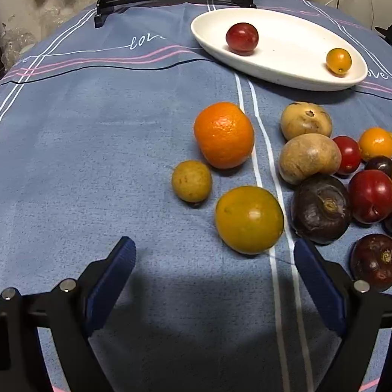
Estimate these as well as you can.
Q1. How wide is the small tan round fruit at pixel <191, 181> where the fingers would close on it?
A1. 2.5 cm

Q2. Would the round yellow-green citrus fruit at pixel <248, 220> go between two walls 8.8 cm apart?
Options: No | Yes
A2. Yes

Q3. Give your best guess for how wide the large bright orange at pixel <223, 134> is.
Options: 3.8 cm | 8.1 cm | 5.6 cm | 11.8 cm
A3. 3.8 cm

